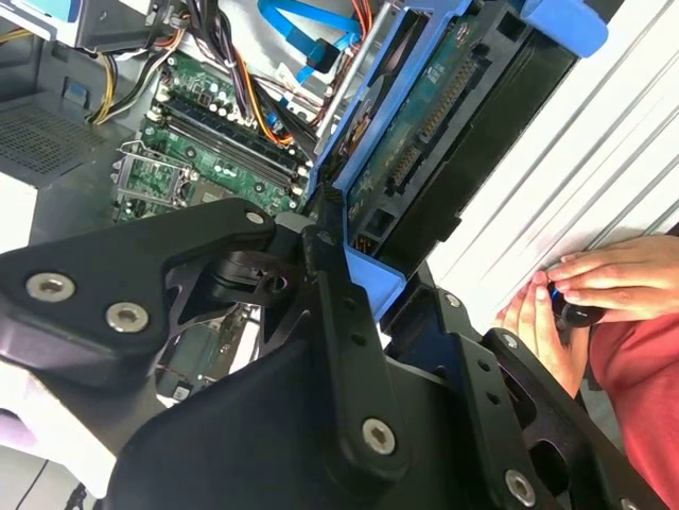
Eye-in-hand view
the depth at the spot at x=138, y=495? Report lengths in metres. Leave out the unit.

0.049

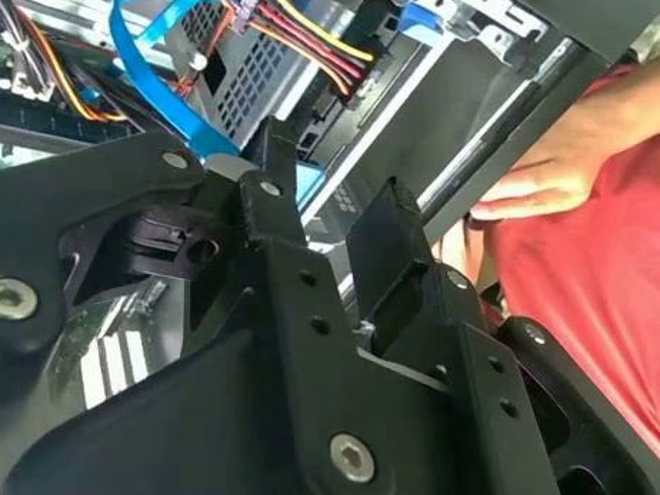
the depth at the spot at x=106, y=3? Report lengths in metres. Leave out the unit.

0.300

